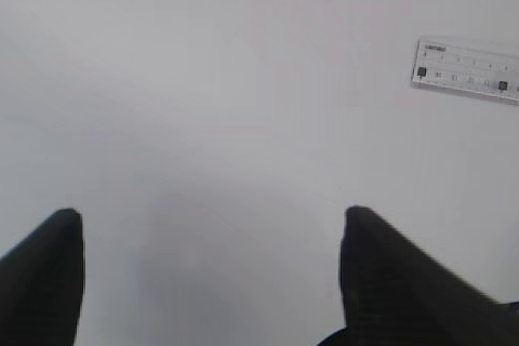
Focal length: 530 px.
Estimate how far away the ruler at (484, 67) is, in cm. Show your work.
True size ≈ 2.8 cm
Endpoints: (479, 97), (487, 51)
Size in pixels = √((487 - 479)² + (97 - 51)²) = 47 px
Depth = focal length × true size / size in pixels = 530 × 2.8 / 47 = 31.6 cm
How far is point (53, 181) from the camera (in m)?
0.288
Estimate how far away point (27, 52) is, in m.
0.283
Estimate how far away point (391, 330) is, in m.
0.093
